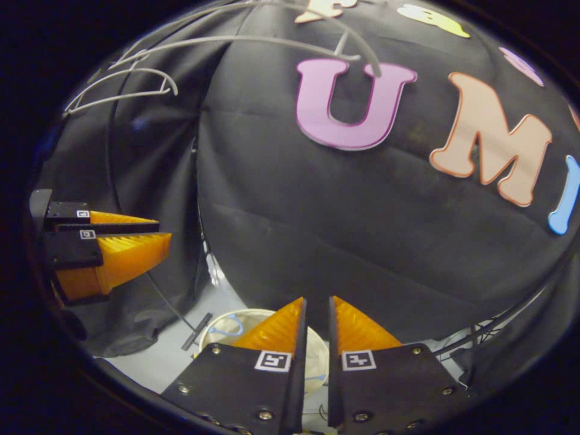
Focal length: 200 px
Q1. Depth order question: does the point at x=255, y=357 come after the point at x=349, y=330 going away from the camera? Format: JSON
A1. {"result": false}

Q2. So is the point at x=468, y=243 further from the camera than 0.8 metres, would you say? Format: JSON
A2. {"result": false}

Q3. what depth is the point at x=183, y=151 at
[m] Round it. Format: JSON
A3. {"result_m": 0.67}

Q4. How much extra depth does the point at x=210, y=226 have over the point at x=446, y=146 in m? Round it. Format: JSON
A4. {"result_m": 0.54}

